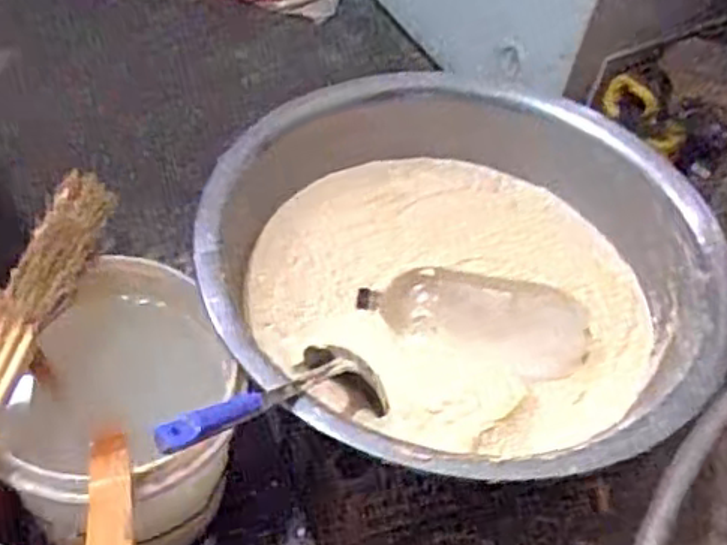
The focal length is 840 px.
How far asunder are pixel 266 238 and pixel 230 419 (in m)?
0.361

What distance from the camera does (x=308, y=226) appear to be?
0.988 meters

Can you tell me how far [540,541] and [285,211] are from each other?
0.511 m

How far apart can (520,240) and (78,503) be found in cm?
58.5

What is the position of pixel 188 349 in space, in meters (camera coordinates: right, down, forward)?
(-0.193, 0.085, 0.898)

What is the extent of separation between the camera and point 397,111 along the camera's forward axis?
1084 mm

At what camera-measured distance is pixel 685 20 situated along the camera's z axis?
1.453m

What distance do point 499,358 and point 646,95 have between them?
66.9 cm

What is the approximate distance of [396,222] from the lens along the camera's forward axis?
1013 millimetres

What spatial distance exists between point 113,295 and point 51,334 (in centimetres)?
8.7

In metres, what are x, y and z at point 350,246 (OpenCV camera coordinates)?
(-0.020, -0.027, 0.977)

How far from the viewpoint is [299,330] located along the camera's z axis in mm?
914

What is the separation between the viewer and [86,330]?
0.880 meters

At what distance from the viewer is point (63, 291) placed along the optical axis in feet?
2.476

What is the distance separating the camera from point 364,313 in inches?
36.60

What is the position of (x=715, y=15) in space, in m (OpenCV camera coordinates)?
(0.546, -0.397, 1.442)

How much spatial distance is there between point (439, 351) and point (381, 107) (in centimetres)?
34.0

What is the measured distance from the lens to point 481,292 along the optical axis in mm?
921
